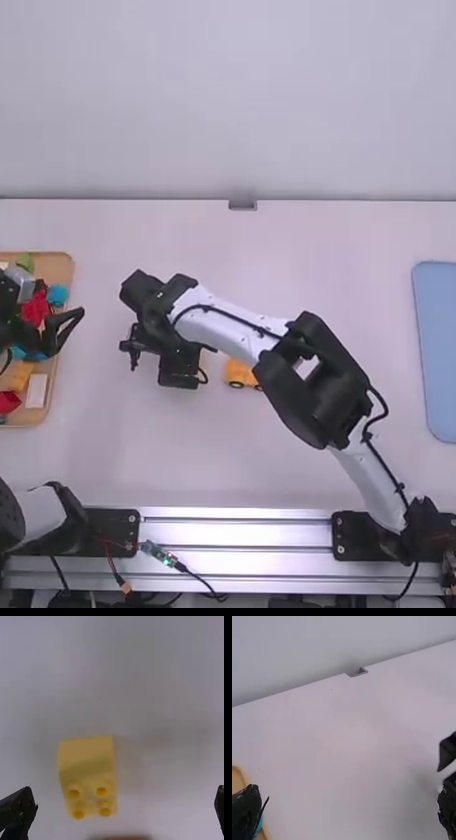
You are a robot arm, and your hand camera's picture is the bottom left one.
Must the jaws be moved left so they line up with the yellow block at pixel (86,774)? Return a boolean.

true

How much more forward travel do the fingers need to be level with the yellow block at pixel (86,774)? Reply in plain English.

The remaining forward travel before the fingers are even with the yellow block at pixel (86,774) is 0.8 cm.

